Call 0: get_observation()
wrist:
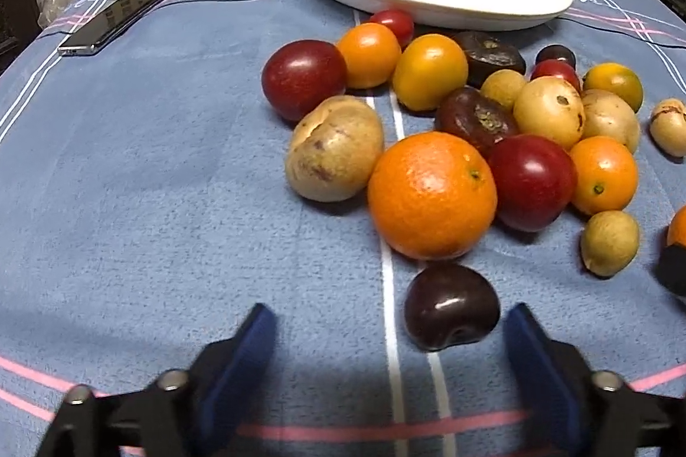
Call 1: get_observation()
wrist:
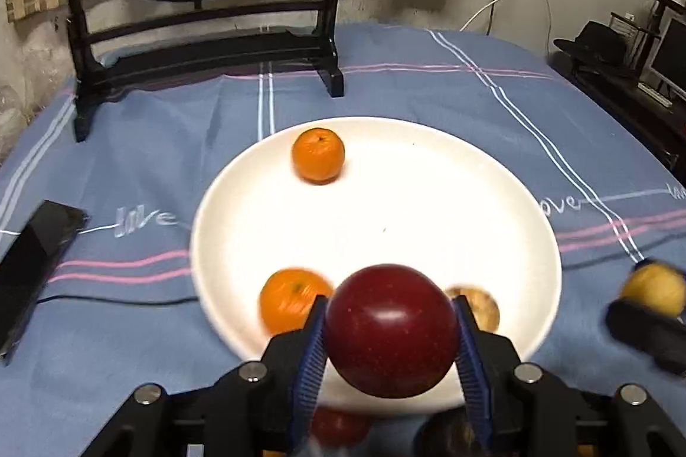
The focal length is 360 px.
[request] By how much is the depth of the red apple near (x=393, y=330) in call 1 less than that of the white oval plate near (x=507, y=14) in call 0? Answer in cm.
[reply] 11.6 centimetres
